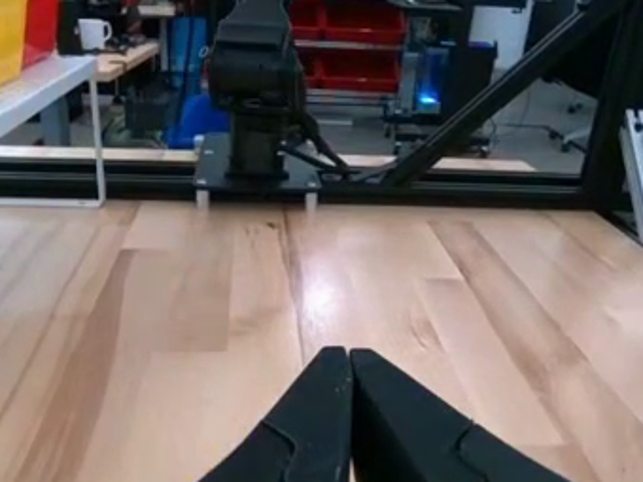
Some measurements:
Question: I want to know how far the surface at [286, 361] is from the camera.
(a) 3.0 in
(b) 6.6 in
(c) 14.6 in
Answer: (c) 14.6 in

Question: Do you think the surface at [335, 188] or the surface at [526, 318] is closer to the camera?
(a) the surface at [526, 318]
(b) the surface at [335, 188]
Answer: (a) the surface at [526, 318]

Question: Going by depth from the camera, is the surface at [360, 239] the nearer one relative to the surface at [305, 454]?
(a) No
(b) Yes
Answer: (a) No

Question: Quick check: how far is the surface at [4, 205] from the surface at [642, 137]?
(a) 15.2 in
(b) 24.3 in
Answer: (b) 24.3 in

